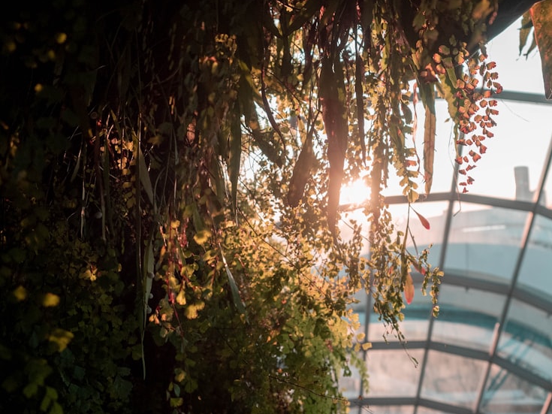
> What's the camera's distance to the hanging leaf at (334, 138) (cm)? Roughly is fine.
149 centimetres
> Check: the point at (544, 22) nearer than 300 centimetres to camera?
Yep
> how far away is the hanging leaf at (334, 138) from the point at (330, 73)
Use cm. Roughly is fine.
12 centimetres
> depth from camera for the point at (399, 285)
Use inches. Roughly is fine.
64 inches
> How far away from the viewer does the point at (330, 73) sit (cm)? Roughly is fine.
148 centimetres
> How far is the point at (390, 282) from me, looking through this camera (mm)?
1622 millimetres
